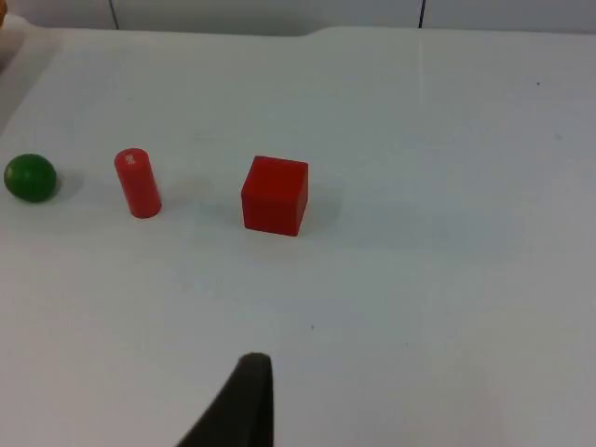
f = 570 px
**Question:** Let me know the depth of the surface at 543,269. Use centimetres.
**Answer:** 47.8 centimetres

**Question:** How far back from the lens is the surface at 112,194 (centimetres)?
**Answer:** 54.5 centimetres

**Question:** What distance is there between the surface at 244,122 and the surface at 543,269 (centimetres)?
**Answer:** 33.1 centimetres

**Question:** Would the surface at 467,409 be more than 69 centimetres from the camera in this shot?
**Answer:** no

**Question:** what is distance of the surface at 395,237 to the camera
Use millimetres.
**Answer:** 502 millimetres

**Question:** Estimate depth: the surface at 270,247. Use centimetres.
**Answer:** 49.8 centimetres

